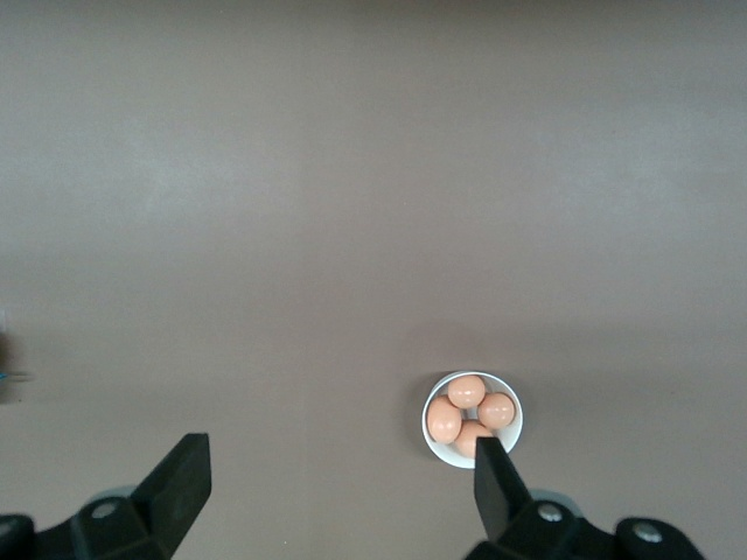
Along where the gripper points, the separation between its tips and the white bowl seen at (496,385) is 37.4cm.
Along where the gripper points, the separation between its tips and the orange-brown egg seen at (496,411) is 35.1cm.
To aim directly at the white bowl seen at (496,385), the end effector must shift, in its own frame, down.
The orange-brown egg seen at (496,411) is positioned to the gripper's right.
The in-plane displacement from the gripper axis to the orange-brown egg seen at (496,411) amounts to 15.6cm right and 13.4cm down.
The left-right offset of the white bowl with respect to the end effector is 16.1cm right.
